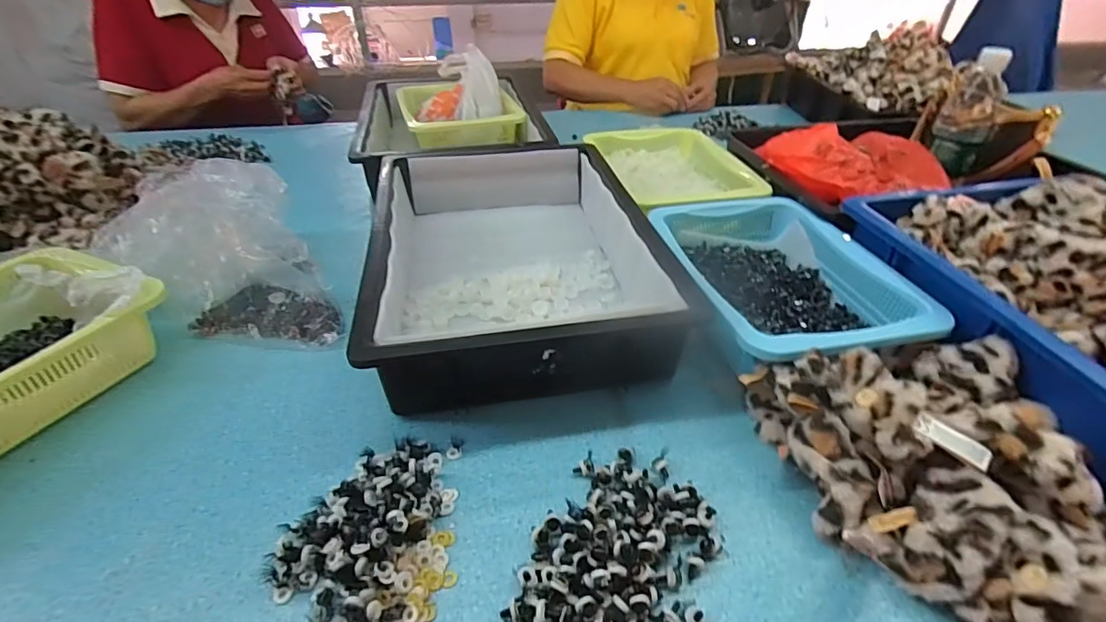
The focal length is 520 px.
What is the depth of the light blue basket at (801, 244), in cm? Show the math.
Edge pixels: (648, 215), (953, 326)
Real size ≈ 36.9 cm
Size in the image = sqrt((953 - 648)^2 + (326 - 215)^2) = 325 px
Depth = focal length * real size / size in the image = 520 * 36.9 / 325 = 59.0 cm
